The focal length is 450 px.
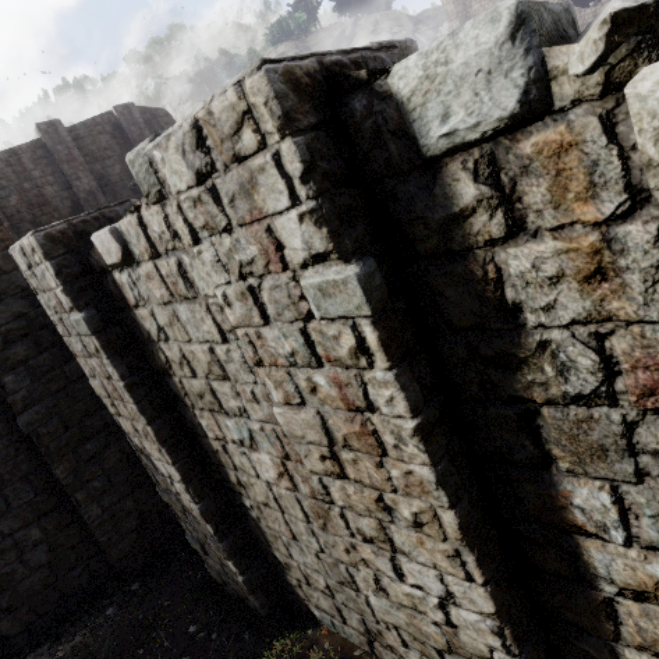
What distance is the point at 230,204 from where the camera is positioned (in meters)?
2.58

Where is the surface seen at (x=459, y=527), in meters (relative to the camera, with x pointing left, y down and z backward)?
(-0.80, 1.21, -2.85)

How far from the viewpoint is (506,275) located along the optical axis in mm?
2219

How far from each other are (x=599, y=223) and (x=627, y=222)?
10 centimetres

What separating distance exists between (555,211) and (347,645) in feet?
21.0

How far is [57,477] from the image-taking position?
26.6 ft

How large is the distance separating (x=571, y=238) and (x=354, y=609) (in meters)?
5.29

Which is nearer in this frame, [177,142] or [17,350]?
[177,142]

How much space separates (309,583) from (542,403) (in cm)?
488

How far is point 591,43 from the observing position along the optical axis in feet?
5.01

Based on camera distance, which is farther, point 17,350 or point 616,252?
point 17,350

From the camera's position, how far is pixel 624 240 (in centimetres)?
184

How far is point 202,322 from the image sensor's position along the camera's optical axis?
434cm

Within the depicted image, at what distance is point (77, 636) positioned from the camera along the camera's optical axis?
8.14m

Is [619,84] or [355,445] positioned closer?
[619,84]

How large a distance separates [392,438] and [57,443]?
7539 millimetres

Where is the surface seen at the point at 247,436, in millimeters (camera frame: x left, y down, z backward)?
(922, 1178, -5030)

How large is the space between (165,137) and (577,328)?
252cm

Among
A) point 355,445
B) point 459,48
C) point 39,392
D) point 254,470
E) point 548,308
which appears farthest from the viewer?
point 39,392

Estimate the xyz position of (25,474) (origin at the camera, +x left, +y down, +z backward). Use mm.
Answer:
(5447, 2568, -8053)

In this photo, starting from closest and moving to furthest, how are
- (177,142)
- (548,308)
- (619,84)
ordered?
1. (619,84)
2. (548,308)
3. (177,142)

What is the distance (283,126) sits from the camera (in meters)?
2.07

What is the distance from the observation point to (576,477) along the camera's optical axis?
2602 millimetres
